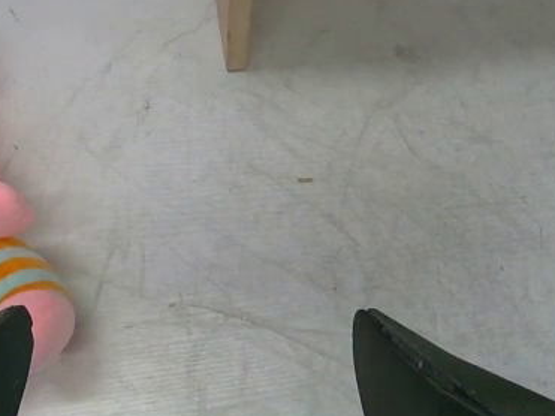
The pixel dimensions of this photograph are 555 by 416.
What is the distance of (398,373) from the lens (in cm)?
11.4

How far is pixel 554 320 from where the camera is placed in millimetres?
383

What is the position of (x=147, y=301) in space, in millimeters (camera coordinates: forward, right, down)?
(363, -82, 59)

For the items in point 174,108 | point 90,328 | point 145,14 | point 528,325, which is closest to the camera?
point 90,328

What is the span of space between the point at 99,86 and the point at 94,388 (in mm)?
213

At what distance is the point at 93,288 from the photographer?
0.363 metres

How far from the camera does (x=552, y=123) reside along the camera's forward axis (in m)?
0.440

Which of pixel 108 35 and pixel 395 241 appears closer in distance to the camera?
pixel 395 241

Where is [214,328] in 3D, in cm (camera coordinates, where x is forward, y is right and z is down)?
(36.0, -3.9, 7.5)

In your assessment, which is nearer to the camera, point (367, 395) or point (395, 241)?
point (367, 395)

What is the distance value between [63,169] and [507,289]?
0.303 metres

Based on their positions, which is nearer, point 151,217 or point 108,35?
point 151,217

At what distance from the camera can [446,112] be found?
0.436 metres

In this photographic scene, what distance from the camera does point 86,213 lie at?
1.253ft

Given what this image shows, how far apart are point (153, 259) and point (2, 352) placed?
0.254 m

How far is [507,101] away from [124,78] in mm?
275

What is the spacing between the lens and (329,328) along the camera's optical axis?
1.206 feet

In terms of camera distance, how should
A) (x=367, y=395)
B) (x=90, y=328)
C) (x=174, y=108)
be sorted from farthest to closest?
(x=174, y=108) → (x=90, y=328) → (x=367, y=395)

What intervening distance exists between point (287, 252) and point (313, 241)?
0.72 inches

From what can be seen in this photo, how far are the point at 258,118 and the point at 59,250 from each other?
164mm

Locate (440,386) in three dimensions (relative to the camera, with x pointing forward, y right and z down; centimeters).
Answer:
(9.5, 2.6, 2.9)

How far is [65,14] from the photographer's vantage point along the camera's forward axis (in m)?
0.442

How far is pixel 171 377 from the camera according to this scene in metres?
0.346
